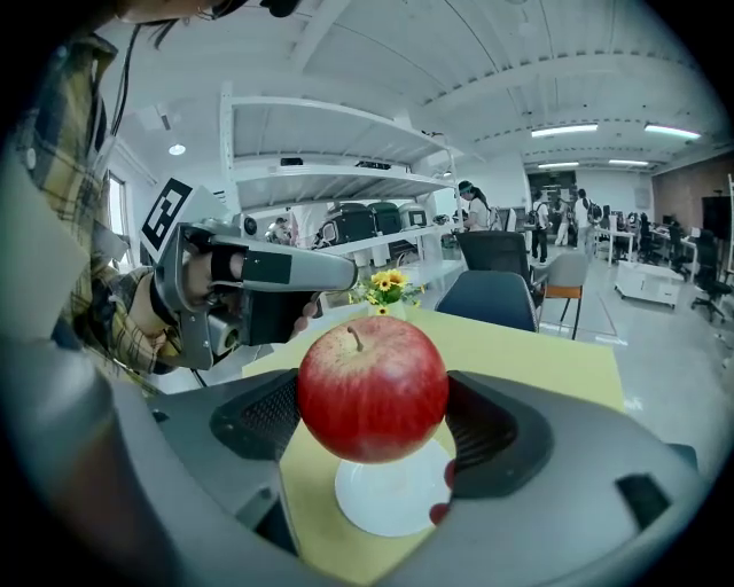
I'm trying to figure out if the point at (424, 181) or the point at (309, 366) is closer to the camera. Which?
point at (309, 366)
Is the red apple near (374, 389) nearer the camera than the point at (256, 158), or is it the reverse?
red apple near (374, 389)
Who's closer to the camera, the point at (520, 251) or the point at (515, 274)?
point at (515, 274)
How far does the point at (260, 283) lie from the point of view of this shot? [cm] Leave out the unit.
10.1
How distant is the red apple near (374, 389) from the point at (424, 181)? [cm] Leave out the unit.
157.6
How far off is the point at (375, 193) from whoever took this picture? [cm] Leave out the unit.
153.2
